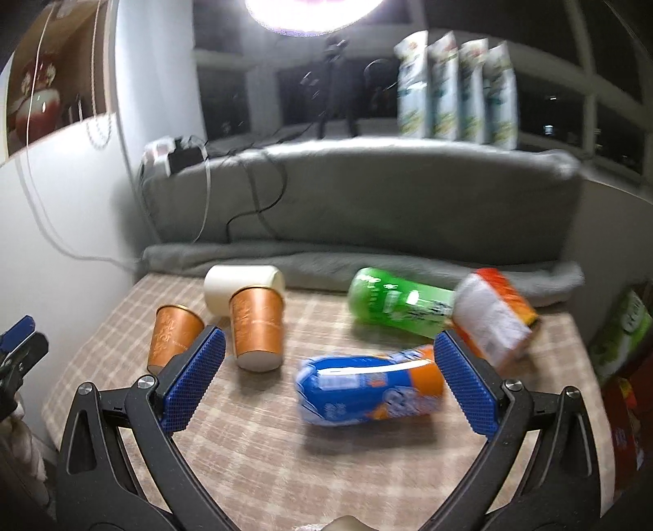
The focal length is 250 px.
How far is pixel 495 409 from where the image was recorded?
0.054 meters

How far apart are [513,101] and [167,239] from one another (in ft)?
2.577

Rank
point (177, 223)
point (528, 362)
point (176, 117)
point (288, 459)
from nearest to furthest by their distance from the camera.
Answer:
point (288, 459) < point (528, 362) < point (177, 223) < point (176, 117)

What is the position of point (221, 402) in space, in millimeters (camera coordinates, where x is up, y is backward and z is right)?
(-158, -225, -117)

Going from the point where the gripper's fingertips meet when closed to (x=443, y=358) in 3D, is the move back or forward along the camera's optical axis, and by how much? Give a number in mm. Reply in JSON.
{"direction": "back", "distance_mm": 32}

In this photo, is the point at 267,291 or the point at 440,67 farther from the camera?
the point at 440,67

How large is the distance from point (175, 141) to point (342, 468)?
0.590 m

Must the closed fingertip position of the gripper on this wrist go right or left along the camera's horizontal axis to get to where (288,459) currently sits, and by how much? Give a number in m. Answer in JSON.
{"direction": "left", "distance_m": 0.037}

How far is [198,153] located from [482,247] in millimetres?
513

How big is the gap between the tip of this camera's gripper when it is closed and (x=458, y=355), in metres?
0.067

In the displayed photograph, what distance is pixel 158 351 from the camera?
224 mm

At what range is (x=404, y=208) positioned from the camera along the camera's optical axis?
0.328m

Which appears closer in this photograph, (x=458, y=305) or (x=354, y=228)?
(x=458, y=305)

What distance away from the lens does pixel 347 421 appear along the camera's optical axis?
0.177 m

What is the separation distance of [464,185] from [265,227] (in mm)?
309

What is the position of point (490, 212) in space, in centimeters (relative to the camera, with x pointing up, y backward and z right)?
(6.3, -29.1, 22.4)

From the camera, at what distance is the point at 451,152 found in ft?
0.900

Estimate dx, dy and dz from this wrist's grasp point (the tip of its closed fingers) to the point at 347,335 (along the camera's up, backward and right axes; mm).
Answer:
(-58, -169, 22)

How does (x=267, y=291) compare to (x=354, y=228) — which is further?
(x=354, y=228)

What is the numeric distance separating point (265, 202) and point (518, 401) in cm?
38.6

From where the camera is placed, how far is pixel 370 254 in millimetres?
350

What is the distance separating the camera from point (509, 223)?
28.8 centimetres

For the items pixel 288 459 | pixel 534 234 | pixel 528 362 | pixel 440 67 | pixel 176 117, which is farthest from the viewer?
pixel 176 117

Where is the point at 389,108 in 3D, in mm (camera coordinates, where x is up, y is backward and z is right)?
(616, -878, 253)

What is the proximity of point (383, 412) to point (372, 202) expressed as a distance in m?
0.259

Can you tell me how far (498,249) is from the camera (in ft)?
1.028

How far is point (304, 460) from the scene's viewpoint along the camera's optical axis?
0.170 meters
